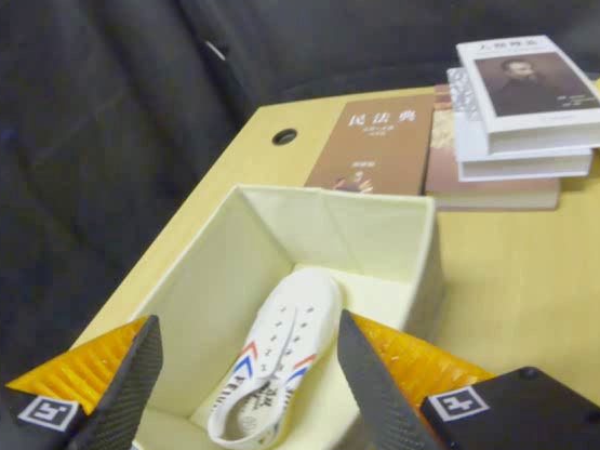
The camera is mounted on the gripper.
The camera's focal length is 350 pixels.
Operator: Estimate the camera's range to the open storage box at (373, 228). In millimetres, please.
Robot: Somewhere near 293 millimetres.
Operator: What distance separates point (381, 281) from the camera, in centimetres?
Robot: 37.6 centimetres from the camera.
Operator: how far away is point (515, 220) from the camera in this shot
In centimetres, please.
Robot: The depth is 37.2 centimetres.
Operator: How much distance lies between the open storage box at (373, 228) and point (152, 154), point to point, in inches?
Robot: It's about 28.4 inches.
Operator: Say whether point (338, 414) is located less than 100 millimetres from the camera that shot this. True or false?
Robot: false
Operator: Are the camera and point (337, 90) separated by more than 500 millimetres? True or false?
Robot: true
